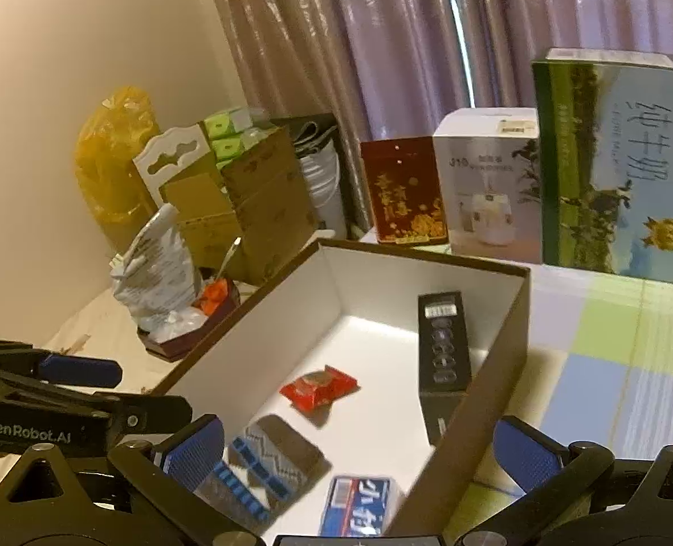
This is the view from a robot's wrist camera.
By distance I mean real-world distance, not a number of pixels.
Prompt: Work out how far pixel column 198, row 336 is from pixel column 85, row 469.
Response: It's about 101.3 centimetres.

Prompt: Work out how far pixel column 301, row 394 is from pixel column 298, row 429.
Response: It's about 3.8 centimetres.

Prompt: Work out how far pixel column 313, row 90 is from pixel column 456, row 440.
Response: It's about 168.4 centimetres.

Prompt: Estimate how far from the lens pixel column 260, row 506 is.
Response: 32.5 centimetres, roughly.

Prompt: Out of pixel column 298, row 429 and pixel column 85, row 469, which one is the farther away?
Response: Probably pixel column 298, row 429.

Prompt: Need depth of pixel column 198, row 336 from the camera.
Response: Depth: 103.3 centimetres.

